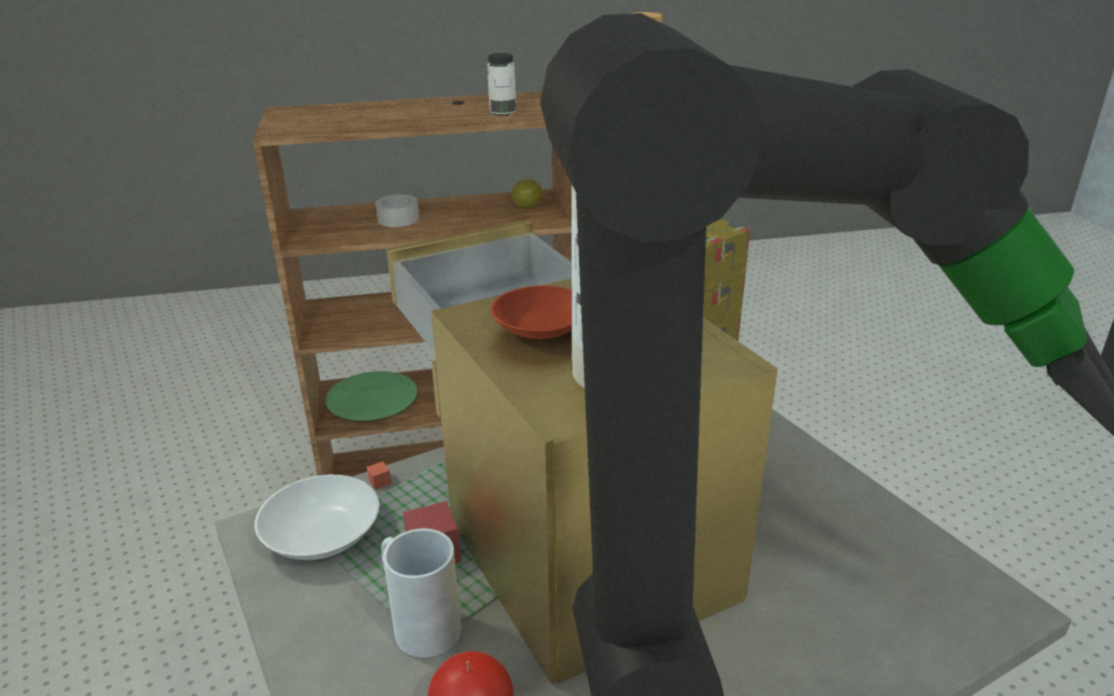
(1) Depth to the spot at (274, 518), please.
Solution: 1.05 meters
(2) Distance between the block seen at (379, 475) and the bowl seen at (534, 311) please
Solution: 0.36 meters
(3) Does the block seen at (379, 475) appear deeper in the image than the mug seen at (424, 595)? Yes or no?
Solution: yes
